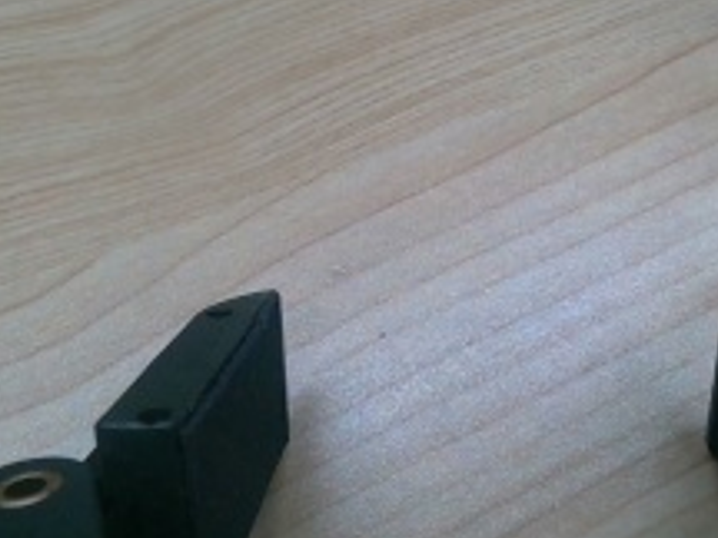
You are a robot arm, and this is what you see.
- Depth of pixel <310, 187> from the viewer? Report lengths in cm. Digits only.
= 13.6
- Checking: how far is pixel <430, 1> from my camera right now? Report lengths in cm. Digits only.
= 16.1
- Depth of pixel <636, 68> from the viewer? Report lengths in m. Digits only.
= 0.146
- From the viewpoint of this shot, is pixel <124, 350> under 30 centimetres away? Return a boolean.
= True
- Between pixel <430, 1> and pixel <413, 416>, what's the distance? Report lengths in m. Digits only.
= 0.095
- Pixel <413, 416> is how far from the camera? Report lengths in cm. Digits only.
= 11.2
